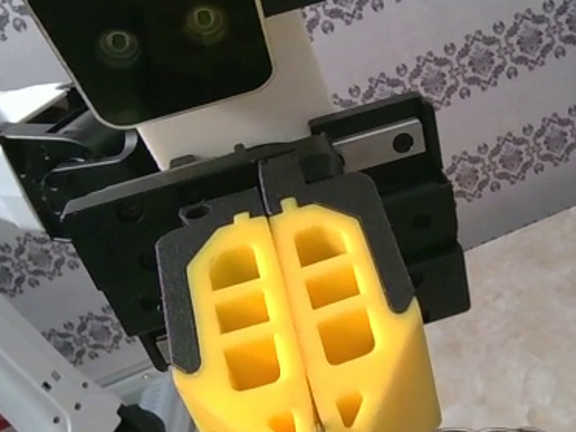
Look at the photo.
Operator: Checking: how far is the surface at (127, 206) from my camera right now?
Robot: Looks like 158 millimetres.
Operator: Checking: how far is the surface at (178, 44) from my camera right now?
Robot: Looks like 135 millimetres.
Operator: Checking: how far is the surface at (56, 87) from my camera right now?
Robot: Looks like 319 millimetres.
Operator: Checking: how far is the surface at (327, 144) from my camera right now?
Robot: Looks like 157 millimetres.
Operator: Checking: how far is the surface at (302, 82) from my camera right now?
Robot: Looks like 165 millimetres.
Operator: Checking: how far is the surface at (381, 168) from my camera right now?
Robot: Looks like 171 millimetres.
